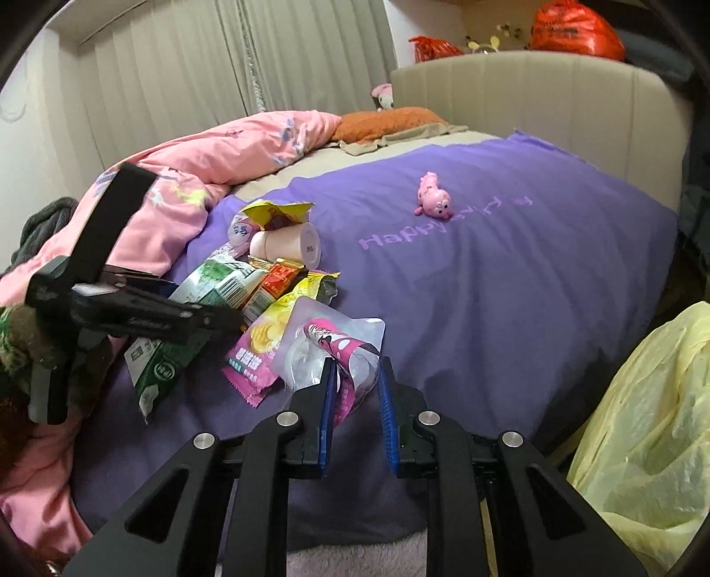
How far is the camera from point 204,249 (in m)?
0.39

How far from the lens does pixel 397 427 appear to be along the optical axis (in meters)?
0.07

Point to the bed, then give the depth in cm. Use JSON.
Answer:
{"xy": [510, 284], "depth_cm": 20.5}

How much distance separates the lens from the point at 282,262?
26.5 cm

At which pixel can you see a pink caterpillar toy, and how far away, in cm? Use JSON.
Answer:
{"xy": [433, 202], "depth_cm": 31.4}

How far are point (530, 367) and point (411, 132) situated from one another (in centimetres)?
84.9

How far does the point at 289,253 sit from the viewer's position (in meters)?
0.27

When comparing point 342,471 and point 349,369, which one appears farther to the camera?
point 342,471

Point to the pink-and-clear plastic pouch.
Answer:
(337, 350)

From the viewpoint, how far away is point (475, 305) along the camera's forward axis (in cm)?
19.6

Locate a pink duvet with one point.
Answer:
[200,177]

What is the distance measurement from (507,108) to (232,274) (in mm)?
956

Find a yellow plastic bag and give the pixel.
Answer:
(644,421)

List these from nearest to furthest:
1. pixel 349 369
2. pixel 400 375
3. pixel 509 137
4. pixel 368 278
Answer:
pixel 349 369, pixel 400 375, pixel 368 278, pixel 509 137

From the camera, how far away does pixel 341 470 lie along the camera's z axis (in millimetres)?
129

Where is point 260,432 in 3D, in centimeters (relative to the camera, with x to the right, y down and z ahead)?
(-2.7, 3.9, 6.9)

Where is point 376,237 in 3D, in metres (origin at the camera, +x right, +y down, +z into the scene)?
(0.024, -0.070, 0.311)

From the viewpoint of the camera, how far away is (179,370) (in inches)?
7.33

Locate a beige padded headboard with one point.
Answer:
(555, 102)

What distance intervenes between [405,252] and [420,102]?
3.955 ft

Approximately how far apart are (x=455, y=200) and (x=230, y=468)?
388mm

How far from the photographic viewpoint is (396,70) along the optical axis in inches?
43.19

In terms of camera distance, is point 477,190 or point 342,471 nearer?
point 342,471
